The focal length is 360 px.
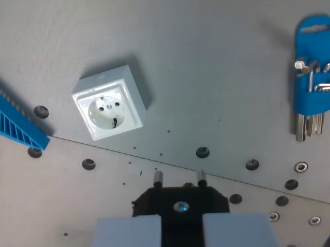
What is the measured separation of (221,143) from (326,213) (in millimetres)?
194

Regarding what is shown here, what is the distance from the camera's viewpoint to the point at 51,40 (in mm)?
407

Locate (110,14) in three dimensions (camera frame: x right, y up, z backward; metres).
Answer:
(-0.059, 0.118, -0.394)

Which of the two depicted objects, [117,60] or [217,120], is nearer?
[117,60]

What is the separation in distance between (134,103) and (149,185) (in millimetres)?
147

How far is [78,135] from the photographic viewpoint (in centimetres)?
46.1

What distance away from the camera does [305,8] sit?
39.0 cm

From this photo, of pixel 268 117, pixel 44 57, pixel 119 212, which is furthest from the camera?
pixel 119 212

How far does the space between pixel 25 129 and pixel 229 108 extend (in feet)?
0.80

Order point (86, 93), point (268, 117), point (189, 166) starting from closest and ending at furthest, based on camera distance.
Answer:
point (86, 93) < point (268, 117) < point (189, 166)

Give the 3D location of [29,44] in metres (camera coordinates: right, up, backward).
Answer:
(-0.151, 0.089, -0.409)

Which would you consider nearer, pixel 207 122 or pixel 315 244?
pixel 207 122

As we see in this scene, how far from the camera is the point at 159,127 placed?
17.95 inches

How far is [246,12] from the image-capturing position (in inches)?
15.44

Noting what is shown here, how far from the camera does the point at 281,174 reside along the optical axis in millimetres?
486

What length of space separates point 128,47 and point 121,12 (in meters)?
0.04

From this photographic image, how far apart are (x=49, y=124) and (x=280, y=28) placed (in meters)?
0.29

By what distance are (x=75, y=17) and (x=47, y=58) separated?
0.193 ft

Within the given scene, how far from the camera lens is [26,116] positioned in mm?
449

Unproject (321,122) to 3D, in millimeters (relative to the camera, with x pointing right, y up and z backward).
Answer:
(188, 1, -435)

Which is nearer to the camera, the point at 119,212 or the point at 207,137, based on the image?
the point at 207,137

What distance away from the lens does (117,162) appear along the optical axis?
480 mm

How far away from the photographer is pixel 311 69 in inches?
15.13
